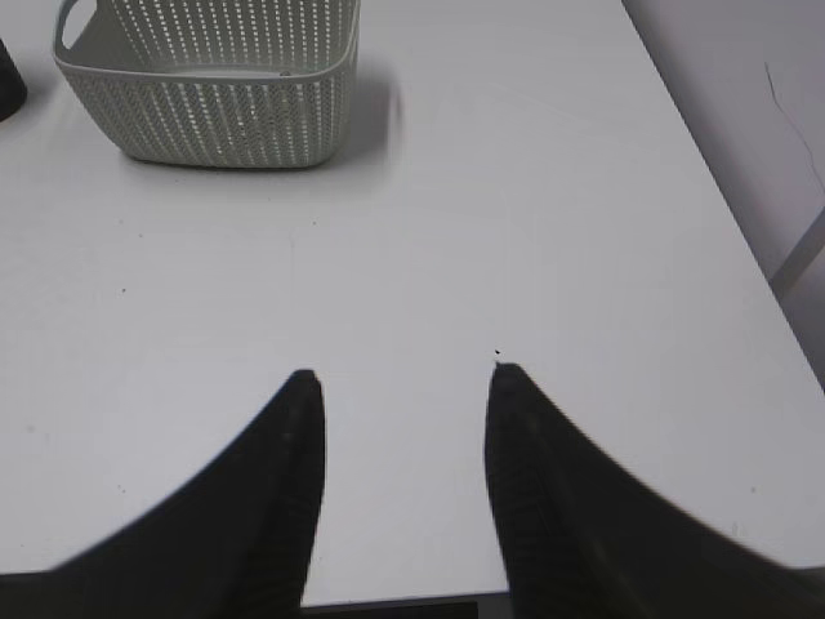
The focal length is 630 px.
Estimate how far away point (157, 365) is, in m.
0.381
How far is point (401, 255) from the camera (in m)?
0.434
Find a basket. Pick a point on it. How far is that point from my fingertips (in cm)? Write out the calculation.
Where the fingertips would meet: pixel (409, 418), depth ≈ 12.1 cm
Basket: pixel (190, 83), depth ≈ 41.1 cm
Ahead = object depth - fingertip depth = 41.1 - 12.1 = 29.0 cm
Right of the fingertips ≈ -14.5 cm
Down from the fingertips ≈ -15.6 cm
Straight-line distance = √(ahead² + right² + down²) = √(29.0² + (-14.5)² + (-15.6)²) = 36.0 cm
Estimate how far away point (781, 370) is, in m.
0.382
